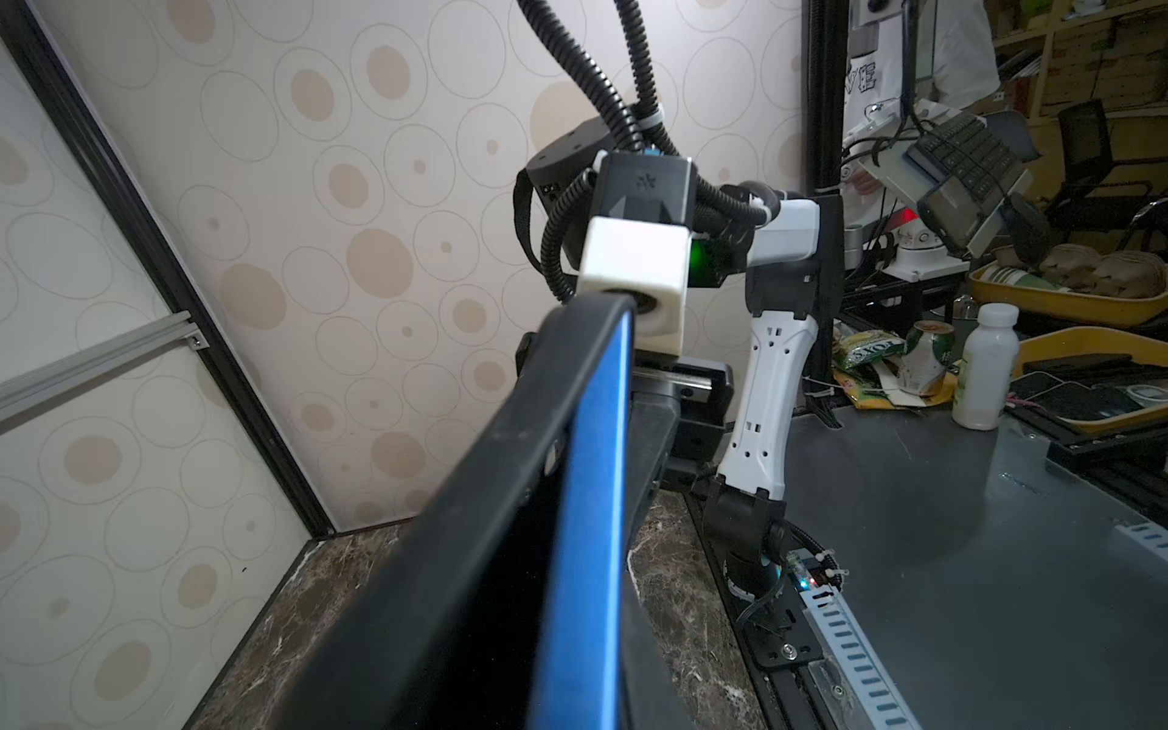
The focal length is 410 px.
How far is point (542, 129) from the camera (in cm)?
59.9
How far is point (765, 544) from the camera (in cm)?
43.9
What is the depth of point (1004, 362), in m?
0.590
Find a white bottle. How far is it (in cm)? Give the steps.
Location: (991, 345)
Endpoints: (971, 428), (1003, 303)
Size in the image = √((1003 − 971)² + (428 − 303)²) = 129 px
Actual size ≈ 18.6 cm
Distance from the camera = focal length × actual size / size in the image = 410 × 18.6 / 129 = 59.1 cm
